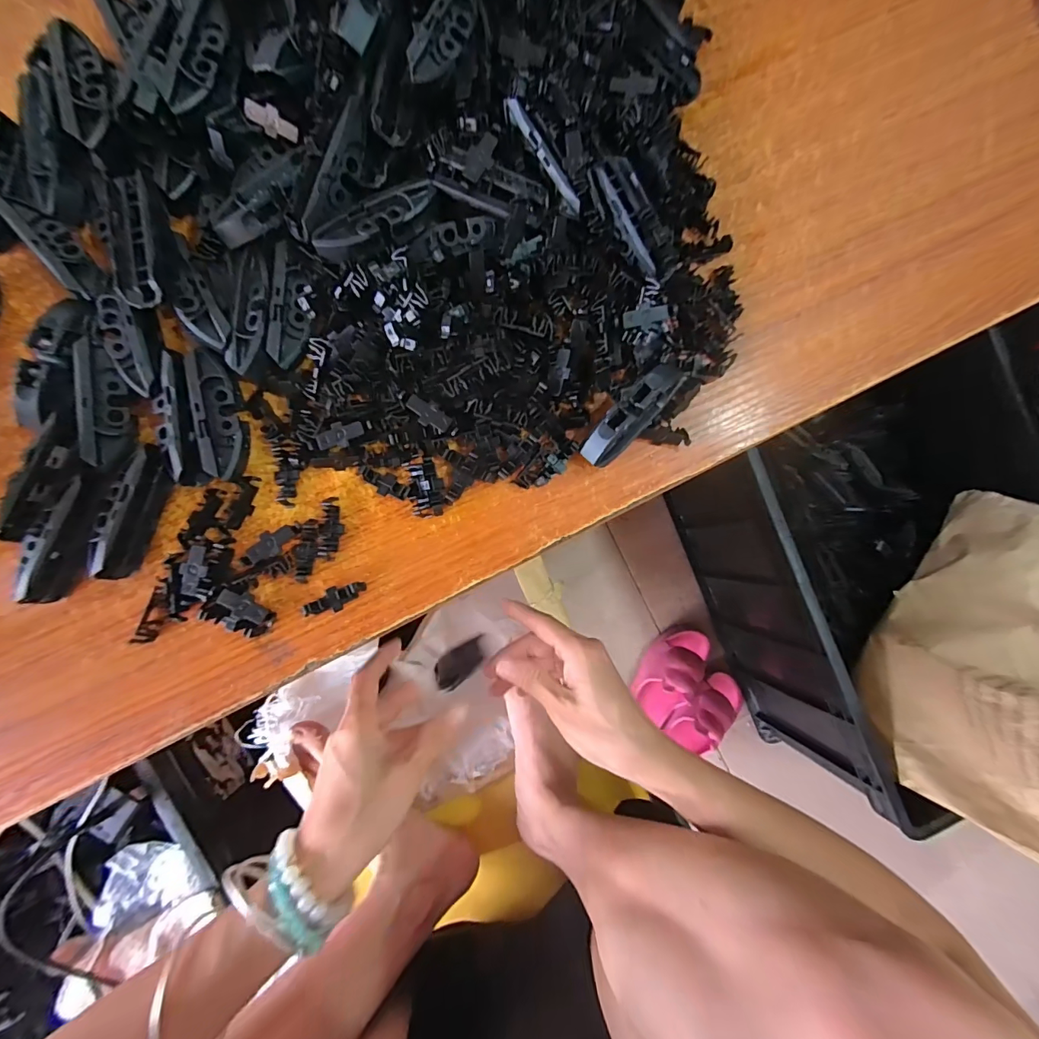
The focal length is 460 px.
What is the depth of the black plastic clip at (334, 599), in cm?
26.0
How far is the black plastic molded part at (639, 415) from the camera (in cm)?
27.5
